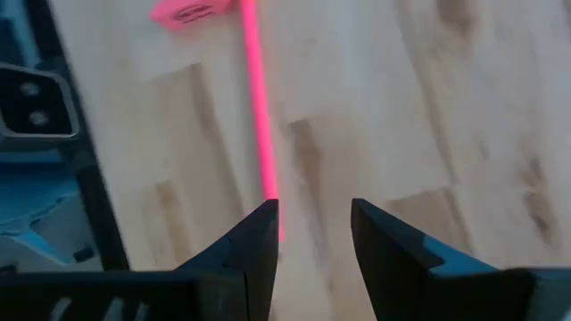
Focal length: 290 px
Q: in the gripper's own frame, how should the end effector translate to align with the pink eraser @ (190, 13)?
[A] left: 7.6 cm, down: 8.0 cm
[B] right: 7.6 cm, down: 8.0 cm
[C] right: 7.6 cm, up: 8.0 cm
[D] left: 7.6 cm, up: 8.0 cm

D

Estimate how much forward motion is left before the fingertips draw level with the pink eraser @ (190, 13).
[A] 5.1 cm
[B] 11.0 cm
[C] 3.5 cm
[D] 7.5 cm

B

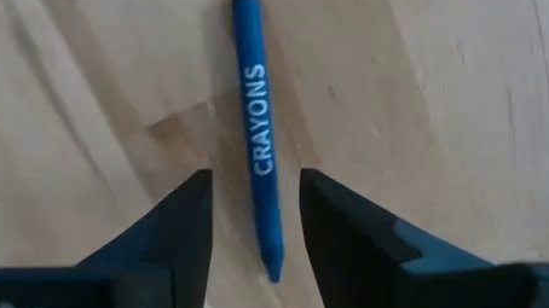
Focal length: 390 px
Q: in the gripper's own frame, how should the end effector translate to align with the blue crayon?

left: 0.2 cm, up: 0.2 cm

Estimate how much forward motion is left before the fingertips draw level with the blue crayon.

0.6 cm

